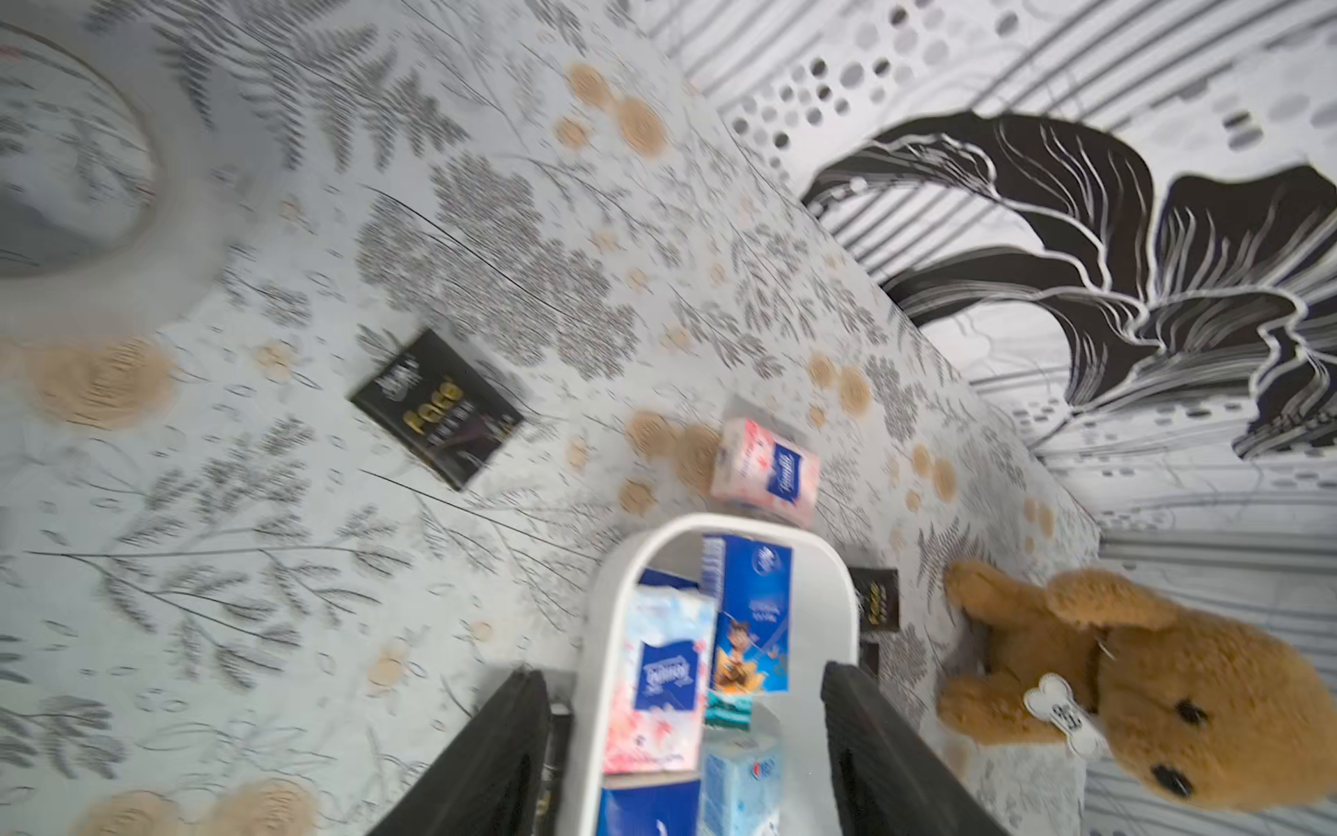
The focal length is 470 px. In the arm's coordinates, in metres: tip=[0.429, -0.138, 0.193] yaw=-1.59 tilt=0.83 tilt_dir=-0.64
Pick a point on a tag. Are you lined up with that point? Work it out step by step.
Tag: pixel (1051, 703)
Where the gripper would land if it went straight down: (489, 577)
Gap right in the picture ≈ 0.412 m
Gap up in the picture ≈ -0.109 m
Picture right, in the arm's axes = (cos(yaw), sin(yaw)) = (cos(-1.59), sin(-1.59)) = (-0.019, -1.000)
Picture up, in the arm's axes = (-sin(yaw), cos(yaw)) = (1.000, -0.019)
Move = gap right × picture right + gap up × picture up = 0.412 × (-0.019, -1.000) + (-0.109) × (1.000, -0.019) = (-0.117, -0.410) m
Target = tip + move = (0.429, -0.138) + (-0.117, -0.410) = (0.312, -0.548) m
Length of the move = √((-0.117)² + (-0.410)²) = 0.426 m
Lined up (within 0.02 m)? 0.426 ≥ 0.02, so no
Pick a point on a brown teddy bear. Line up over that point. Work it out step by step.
Brown teddy bear: pixel (1209, 701)
Where the gripper would land if it went straight down: (489, 577)
Gap right in the picture ≈ 0.400 m
Gap up in the picture ≈ -0.078 m
Picture right, in the arm's axes = (cos(yaw), sin(yaw)) = (cos(-1.59), sin(-1.59)) = (-0.019, -1.000)
Picture up, in the arm's axes = (-sin(yaw), cos(yaw)) = (1.000, -0.019)
Move = gap right × picture right + gap up × picture up = 0.400 × (-0.019, -1.000) + (-0.078) × (1.000, -0.019) = (-0.086, -0.399) m
Target = tip + move = (0.429, -0.138) + (-0.086, -0.399) = (0.343, -0.537) m
Length of the move = √((-0.086)² + (-0.399)²) = 0.408 m
Lined up to begin with (within 0.02 m)? 0.408 ≥ 0.02, so no
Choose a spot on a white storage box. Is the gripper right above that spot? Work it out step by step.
White storage box: pixel (824, 607)
Where the gripper would land if it went straight down: (489, 577)
Gap right in the picture ≈ 0.191 m
Gap up in the picture ≈ -0.024 m
Picture right, in the arm's axes = (cos(yaw), sin(yaw)) = (cos(-1.59), sin(-1.59)) = (-0.019, -1.000)
Picture up, in the arm's axes = (-sin(yaw), cos(yaw)) = (1.000, -0.019)
Move = gap right × picture right + gap up × picture up = 0.191 × (-0.019, -1.000) + (-0.024) × (1.000, -0.019) = (-0.028, -0.191) m
Target = tip + move = (0.429, -0.138) + (-0.028, -0.191) = (0.401, -0.329) m
Length of the move = √((-0.028)² + (-0.191)²) = 0.193 m
Lined up (within 0.02 m)? 0.193 ≥ 0.02, so no
